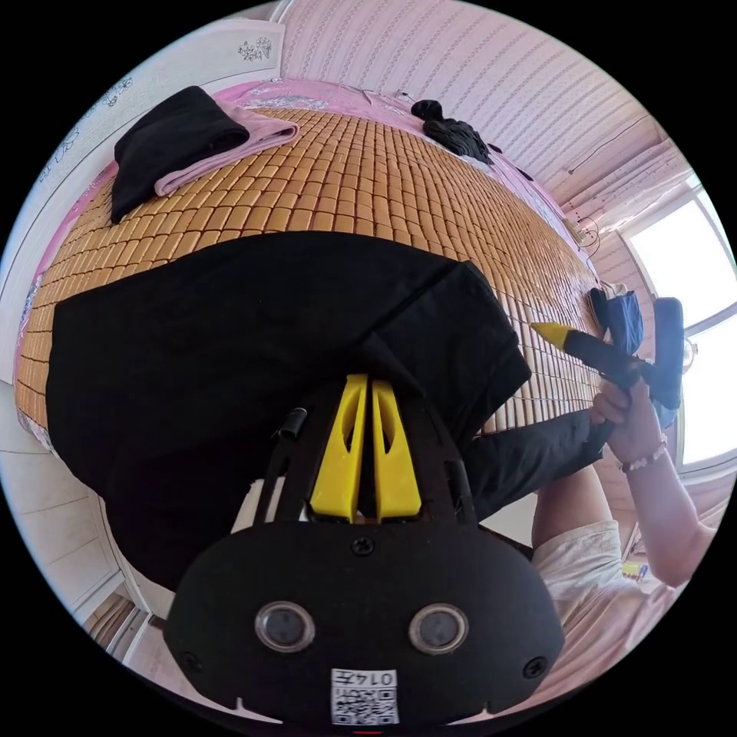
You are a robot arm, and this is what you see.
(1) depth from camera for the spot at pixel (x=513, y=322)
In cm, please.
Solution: Maybe 26.5 cm.
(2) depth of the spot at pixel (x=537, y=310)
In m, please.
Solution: Estimated at 0.305 m.
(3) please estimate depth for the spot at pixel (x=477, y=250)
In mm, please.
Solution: The spot at pixel (x=477, y=250) sits about 277 mm away.
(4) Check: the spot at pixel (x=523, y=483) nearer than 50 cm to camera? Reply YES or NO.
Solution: YES
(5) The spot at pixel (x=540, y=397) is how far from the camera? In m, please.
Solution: The spot at pixel (x=540, y=397) sits about 0.255 m away.
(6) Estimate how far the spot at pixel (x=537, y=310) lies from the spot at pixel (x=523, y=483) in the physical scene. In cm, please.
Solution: Around 28.5 cm, point to point.
